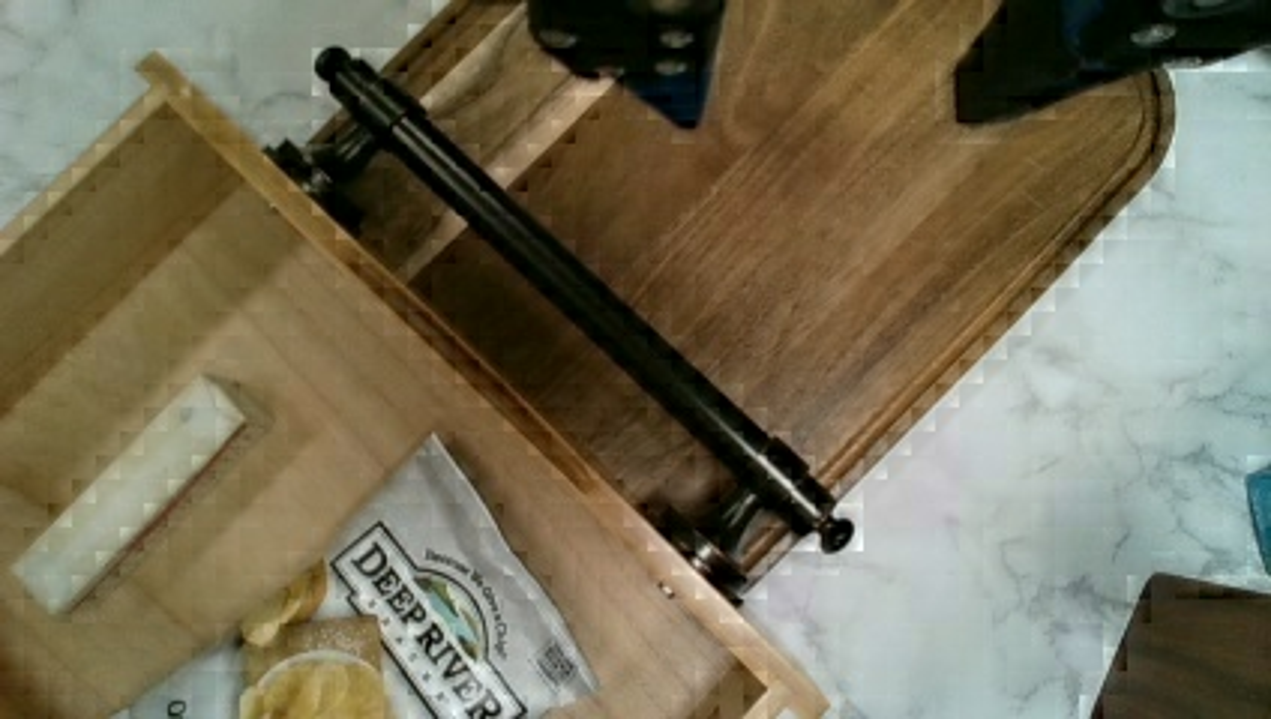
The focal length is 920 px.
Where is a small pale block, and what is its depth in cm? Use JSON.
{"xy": [133, 489], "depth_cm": 39.9}
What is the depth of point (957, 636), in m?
0.441
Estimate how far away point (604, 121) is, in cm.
46.5
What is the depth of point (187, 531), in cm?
43.1
